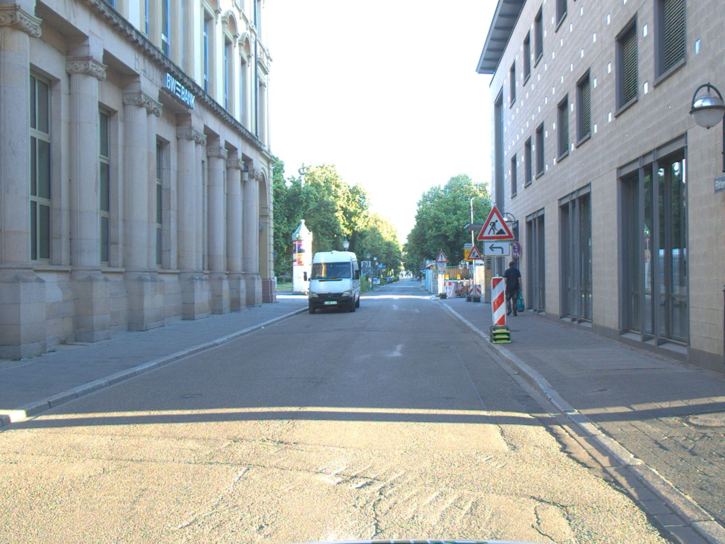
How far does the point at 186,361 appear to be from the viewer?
14.1 metres

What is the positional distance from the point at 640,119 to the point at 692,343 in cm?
444

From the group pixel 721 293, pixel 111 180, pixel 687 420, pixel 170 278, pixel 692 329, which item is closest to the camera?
pixel 687 420

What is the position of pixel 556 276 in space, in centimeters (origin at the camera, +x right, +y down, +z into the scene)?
(577, 12, 2153)

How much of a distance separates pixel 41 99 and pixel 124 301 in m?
5.15

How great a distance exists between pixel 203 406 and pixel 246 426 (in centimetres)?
147

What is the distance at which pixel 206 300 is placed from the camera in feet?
81.4

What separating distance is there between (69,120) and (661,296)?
504 inches

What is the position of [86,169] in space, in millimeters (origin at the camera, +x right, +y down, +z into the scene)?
(-6041, -2141, 16247)

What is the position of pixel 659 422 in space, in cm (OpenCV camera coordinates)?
(304, 147, 739)

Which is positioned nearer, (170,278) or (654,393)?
(654,393)

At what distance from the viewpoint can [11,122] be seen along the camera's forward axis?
522 inches

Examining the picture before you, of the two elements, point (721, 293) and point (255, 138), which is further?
point (255, 138)

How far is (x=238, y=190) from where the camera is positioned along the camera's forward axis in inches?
1188

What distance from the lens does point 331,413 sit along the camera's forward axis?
8273 mm

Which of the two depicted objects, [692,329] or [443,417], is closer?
[443,417]

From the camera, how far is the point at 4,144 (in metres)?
13.2

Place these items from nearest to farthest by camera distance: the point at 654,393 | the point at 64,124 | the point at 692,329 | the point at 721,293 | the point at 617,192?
the point at 654,393 < the point at 721,293 < the point at 692,329 < the point at 617,192 < the point at 64,124

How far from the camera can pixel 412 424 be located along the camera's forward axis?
7.85 m

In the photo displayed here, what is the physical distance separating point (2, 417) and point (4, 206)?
5980 mm

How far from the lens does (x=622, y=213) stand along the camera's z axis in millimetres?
14940

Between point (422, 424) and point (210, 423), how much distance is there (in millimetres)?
2236

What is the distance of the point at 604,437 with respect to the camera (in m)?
6.90
